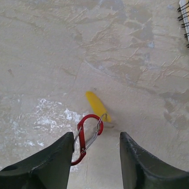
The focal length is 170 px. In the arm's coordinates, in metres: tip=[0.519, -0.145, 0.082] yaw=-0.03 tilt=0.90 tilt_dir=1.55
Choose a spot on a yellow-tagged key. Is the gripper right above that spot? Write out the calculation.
Yellow-tagged key: pixel (97, 105)
Spot straight below the gripper: (98, 131)
Gap right in the image ≈ -0.002 m
Gap up in the image ≈ 0.030 m
Image right, in the arm's axes = (cos(yaw), sin(yaw)) = (cos(-0.03), sin(-0.03)) = (1.000, -0.030)
Image up, in the arm's axes = (-sin(yaw), cos(yaw)) = (0.030, 1.000)
Move = gap right × image right + gap up × image up = -0.002 × (1.000, -0.030) + 0.030 × (0.030, 1.000) = (-0.001, 0.030) m
Goal = tip + move = (0.519, -0.145) + (-0.001, 0.030) = (0.518, -0.115) m
Distance to move = √((-0.001)² + 0.030²) = 0.030 m
Lined up (within 0.02 m)? 0.030 ≥ 0.02, so no
